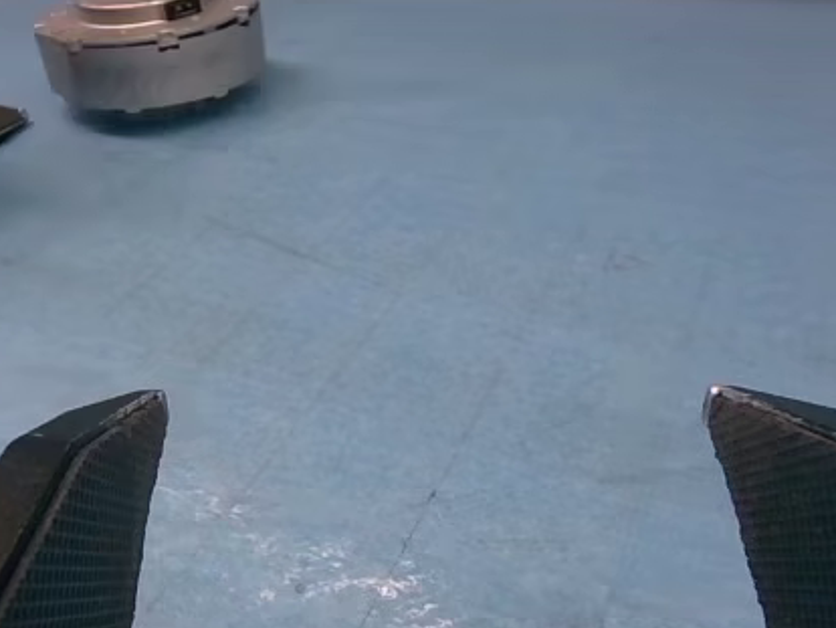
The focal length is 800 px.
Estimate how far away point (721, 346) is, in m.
0.228
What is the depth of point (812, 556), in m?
0.080
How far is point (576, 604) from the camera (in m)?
0.168
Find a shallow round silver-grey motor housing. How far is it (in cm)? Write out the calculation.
Position in the image: (140, 45)
Endpoints: (43, 58), (261, 29)
Size in pixels = sqrt((261 - 43)^2 + (58 - 29)^2) = 220 px
Real size: about 10.3 cm
Distance = focal length * real size / size in pixels = 800 * 10.3 / 220 = 37.5 cm
